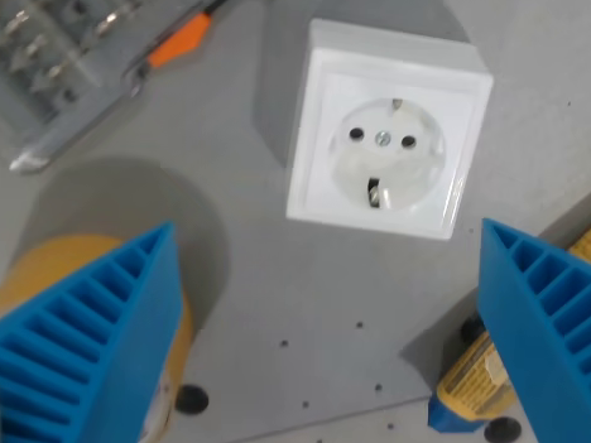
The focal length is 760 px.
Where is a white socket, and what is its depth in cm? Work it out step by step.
Location: (393, 101)
Edge pixels: (376, 229), (404, 33)
Size in the image = sqrt((404 - 376)^2 + (229 - 33)^2) = 198 px
True size: about 7.4 cm
Distance from the camera = focal length * true size / size in the image = 760 * 7.4 / 198 = 28.4 cm
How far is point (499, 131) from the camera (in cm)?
30.9
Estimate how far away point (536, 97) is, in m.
0.303
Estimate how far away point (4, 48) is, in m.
0.275
